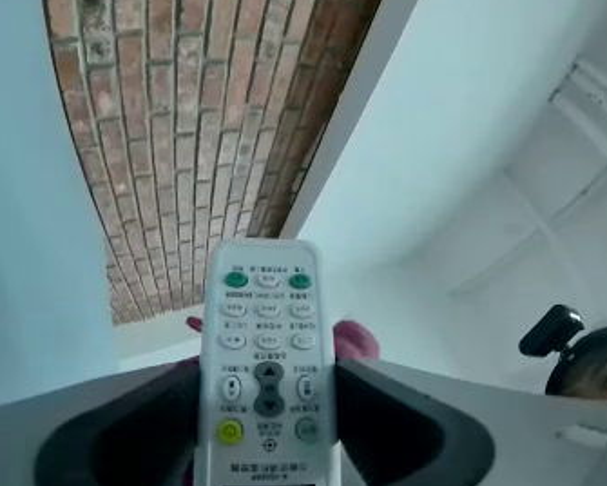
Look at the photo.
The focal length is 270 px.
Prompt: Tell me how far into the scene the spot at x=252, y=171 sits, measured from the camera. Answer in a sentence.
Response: From the viewpoint of this photo, the spot at x=252, y=171 is 83.2 centimeters away.

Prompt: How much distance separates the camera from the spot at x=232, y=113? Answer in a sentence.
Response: Seen from the camera, the spot at x=232, y=113 lies at a depth of 61.7 centimeters.

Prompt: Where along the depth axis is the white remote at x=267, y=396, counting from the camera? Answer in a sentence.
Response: The white remote at x=267, y=396 lies at roughly 8.2 centimeters from the camera.

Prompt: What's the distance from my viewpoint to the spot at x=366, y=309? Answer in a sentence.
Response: The distance between the lens and the spot at x=366, y=309 is 204.5 centimeters.

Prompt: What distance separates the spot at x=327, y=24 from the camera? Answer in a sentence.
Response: The distance between the lens and the spot at x=327, y=24 is 52.3 centimeters.

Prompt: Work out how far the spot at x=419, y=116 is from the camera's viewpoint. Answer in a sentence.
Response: Measured from the camera, the spot at x=419, y=116 is 77.9 centimeters away.

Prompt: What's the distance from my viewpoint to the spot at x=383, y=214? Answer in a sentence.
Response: The depth at the spot at x=383, y=214 is 132.0 centimeters.

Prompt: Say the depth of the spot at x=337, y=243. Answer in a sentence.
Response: Along the camera's viewing axis, the spot at x=337, y=243 is 135.4 centimeters out.

